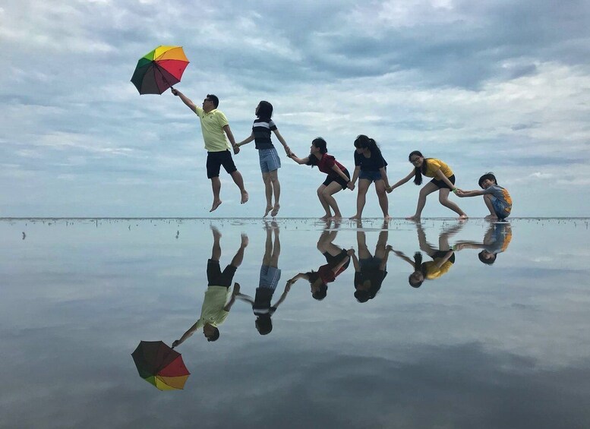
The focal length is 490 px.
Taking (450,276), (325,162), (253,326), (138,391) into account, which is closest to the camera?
(138,391)

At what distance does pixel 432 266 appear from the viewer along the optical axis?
4.76 m

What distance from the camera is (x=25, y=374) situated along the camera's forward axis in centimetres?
190

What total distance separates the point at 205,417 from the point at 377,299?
1.87 meters

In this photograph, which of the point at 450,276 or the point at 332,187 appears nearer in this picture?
the point at 450,276

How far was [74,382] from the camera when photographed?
1.82 meters

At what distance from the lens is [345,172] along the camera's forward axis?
1471 cm

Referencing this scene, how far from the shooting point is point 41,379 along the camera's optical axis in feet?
6.07

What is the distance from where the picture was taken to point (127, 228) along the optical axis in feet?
49.7

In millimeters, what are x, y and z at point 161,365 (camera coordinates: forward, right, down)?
(1942, -535, 605)

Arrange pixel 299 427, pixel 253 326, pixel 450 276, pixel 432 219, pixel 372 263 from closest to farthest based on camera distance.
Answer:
pixel 299 427 < pixel 253 326 < pixel 450 276 < pixel 372 263 < pixel 432 219

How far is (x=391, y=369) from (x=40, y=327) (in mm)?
1945

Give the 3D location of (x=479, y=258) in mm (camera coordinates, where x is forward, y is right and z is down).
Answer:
(5508, 2093, 500)

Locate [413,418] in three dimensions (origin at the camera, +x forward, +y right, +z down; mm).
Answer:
(1480, 361, 623)

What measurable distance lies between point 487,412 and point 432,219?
22572 millimetres

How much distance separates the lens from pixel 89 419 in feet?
4.98

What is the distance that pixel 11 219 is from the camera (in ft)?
89.1

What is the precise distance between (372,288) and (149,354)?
193 centimetres

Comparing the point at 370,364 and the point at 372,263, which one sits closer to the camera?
the point at 370,364

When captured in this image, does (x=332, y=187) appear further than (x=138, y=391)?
Yes

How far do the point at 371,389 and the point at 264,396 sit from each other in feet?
1.22

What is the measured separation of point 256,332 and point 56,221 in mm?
23693

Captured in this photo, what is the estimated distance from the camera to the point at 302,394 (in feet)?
5.41
